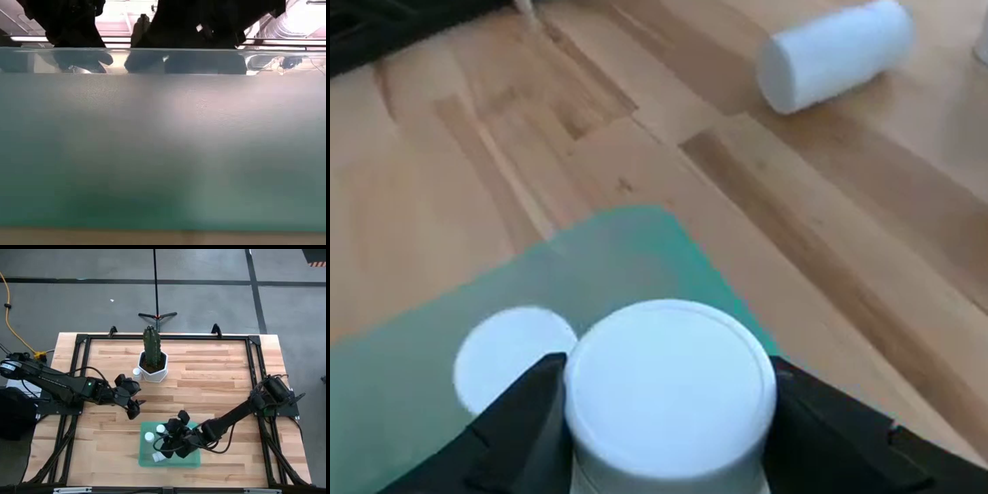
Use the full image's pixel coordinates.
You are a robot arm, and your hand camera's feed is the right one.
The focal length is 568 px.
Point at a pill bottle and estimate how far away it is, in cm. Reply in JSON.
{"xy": [664, 422], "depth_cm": 8.8}
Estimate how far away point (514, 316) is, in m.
0.163
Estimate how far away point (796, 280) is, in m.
0.242
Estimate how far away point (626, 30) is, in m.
0.382
